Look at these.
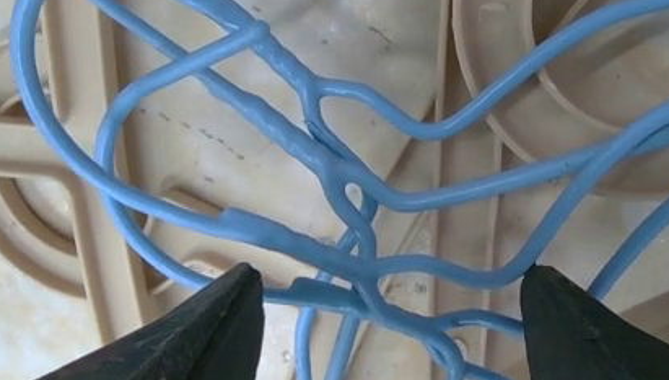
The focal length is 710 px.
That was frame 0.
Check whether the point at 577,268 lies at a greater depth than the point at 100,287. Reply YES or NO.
NO.

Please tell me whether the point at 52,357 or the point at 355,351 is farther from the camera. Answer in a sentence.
It would be the point at 52,357.

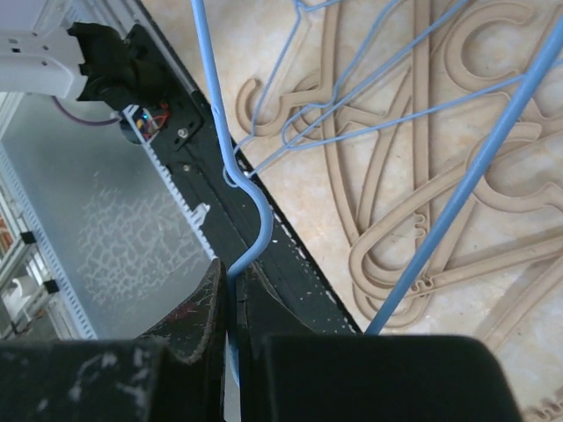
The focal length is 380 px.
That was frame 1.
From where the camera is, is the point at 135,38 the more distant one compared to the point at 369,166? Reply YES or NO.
YES.

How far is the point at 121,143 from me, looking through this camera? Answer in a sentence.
I'd say 59.9 centimetres.

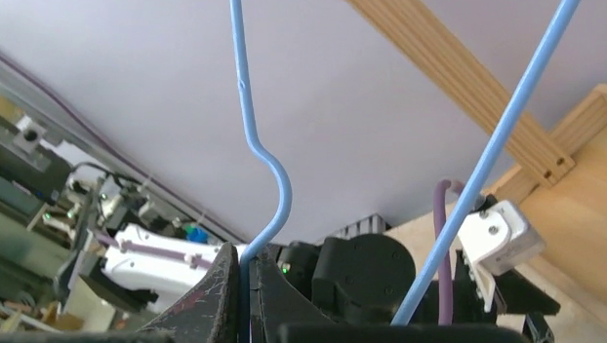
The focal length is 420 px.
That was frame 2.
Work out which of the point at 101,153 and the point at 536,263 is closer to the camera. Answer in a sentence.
The point at 536,263 is closer to the camera.

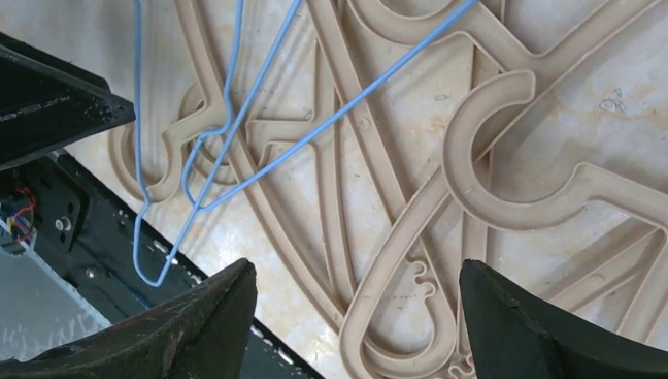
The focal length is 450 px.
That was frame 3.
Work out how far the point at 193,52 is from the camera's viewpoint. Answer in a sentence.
I'd estimate 32.0 centimetres.

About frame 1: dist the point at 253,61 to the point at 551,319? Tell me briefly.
Just about 42.1 centimetres.

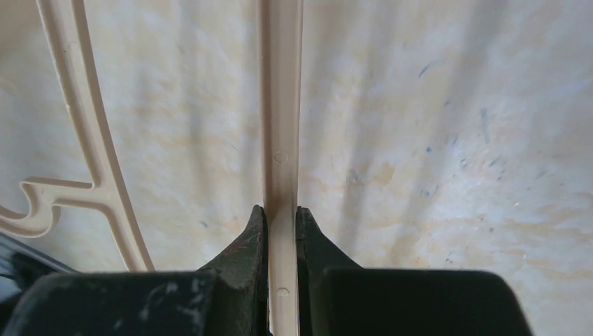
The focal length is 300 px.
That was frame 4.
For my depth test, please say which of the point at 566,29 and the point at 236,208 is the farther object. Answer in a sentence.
It's the point at 236,208.

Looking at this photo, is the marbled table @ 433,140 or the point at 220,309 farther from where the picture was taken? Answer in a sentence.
The marbled table @ 433,140 is further.

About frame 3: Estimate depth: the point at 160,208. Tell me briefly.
About 37.6 centimetres from the camera.

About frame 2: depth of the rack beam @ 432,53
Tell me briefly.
Roughly 48.4 centimetres from the viewpoint.

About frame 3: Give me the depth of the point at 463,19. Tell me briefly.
About 22.7 centimetres from the camera.

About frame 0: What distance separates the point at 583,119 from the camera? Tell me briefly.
Approximately 14.9 centimetres.

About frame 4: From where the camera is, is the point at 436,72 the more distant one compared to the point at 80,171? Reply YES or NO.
NO.

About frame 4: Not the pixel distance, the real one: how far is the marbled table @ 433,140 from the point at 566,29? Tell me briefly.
Best guess: 9.6 centimetres.

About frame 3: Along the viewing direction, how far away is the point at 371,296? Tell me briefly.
28.1 centimetres, roughly.

